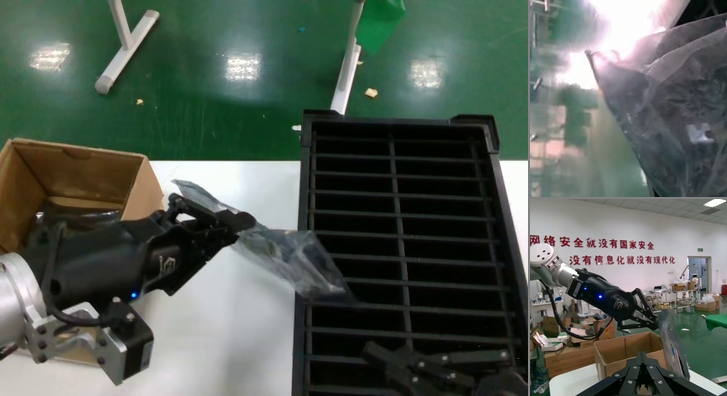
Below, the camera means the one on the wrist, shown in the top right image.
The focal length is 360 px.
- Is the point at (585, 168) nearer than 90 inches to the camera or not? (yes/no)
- no
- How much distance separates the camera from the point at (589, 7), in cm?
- around 407.1 centimeters
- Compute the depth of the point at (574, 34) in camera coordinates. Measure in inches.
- around 179.9 inches
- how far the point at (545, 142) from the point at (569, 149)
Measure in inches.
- around 46.7 inches
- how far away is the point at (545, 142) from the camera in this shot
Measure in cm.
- around 537.0 centimeters
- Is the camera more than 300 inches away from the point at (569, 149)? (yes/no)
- no
